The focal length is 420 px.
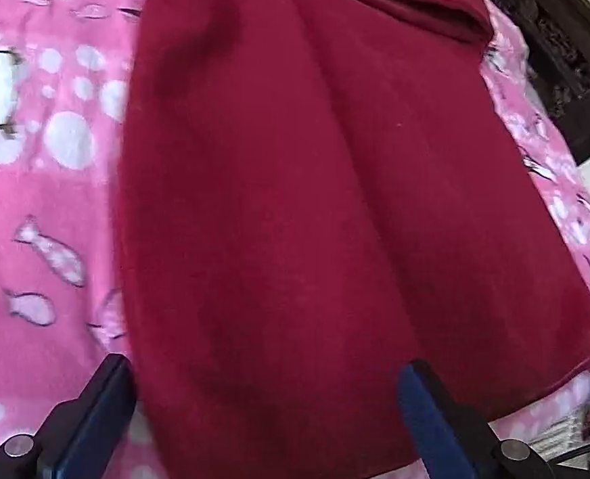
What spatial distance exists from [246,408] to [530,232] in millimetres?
249

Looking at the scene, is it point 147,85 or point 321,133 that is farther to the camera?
point 321,133

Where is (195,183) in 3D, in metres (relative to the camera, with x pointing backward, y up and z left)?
(-0.138, 0.019, 0.034)

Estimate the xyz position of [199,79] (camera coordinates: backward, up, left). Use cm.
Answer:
(-15.7, 6.5, 3.7)

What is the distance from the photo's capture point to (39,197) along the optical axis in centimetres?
11.2

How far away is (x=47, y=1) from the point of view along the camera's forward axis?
14.3cm

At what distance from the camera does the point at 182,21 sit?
164mm

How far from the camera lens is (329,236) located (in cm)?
14.9

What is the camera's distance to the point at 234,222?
13.7 centimetres

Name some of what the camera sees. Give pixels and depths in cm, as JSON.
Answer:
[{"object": "dark red garment", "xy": [307, 173], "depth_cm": 15.7}]

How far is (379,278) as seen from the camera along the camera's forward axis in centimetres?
15.2

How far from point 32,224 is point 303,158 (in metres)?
0.101

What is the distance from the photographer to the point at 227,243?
13.3 centimetres

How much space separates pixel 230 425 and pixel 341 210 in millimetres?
87

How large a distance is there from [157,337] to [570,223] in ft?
1.360

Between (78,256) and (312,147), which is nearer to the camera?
(78,256)

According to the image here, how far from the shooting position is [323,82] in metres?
0.189

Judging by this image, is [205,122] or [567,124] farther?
[567,124]
